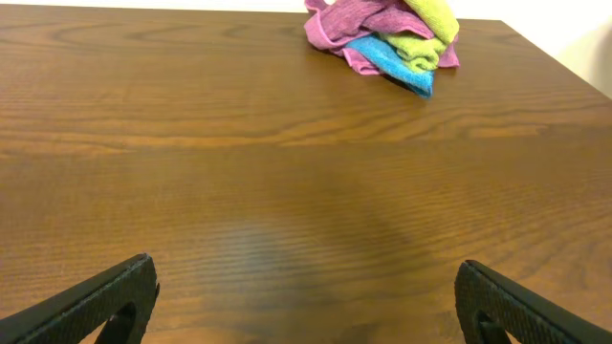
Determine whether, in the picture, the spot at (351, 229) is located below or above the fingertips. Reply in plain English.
In the picture, the spot at (351, 229) is above the fingertips.

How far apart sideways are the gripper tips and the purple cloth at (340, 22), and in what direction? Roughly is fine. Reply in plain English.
Roughly 0.05m right for the purple cloth at (340, 22).

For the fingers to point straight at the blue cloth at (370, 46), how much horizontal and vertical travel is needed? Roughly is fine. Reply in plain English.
0.09m right and 0.05m up, roughly.

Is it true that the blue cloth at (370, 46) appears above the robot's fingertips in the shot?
Yes.

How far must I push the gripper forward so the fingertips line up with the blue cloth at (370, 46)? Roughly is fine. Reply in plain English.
I'd say 0.38m.

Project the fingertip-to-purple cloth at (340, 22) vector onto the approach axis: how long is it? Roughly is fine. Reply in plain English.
0.40m.

